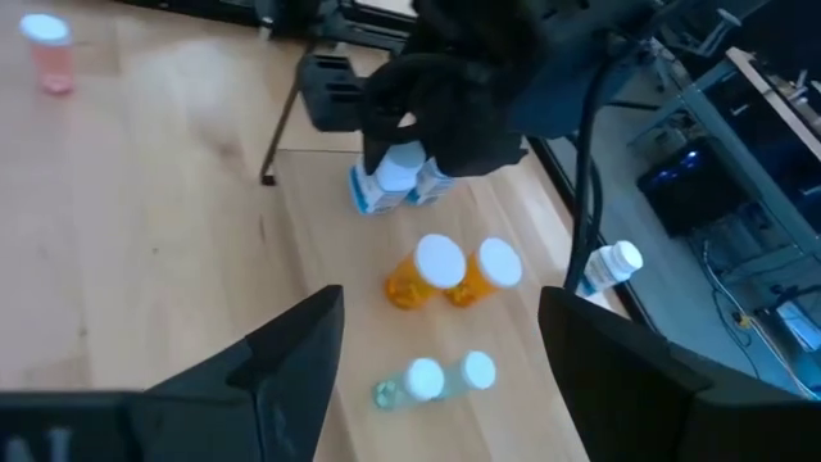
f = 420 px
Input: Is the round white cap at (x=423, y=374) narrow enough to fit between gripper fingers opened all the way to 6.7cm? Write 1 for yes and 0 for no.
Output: 1
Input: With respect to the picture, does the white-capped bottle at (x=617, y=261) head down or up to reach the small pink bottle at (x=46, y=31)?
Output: up
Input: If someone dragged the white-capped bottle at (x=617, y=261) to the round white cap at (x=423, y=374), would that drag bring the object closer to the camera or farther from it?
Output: closer
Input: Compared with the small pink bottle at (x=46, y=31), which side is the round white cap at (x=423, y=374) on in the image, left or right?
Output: right
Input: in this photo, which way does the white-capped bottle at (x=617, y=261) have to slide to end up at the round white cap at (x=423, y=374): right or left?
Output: left
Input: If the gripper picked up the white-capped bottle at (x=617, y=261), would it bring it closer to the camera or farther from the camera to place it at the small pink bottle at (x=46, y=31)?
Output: closer
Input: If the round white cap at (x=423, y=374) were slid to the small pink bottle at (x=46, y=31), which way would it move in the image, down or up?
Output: up
